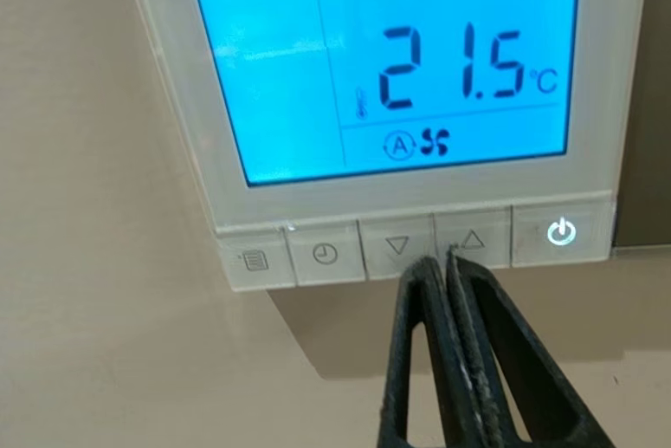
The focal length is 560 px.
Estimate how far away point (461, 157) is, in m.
0.113
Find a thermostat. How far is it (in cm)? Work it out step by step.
Pixel: (400, 115)
Endpoints: (186, 140), (622, 140)
Span in pixels = 622 - 186 = 436 px
Real span ≈ 8.7 cm
Depth = focal length × real span / span in pixels = 560 × 8.7 / 436 = 11.2 cm
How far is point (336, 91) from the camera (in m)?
0.107
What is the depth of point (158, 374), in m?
0.178
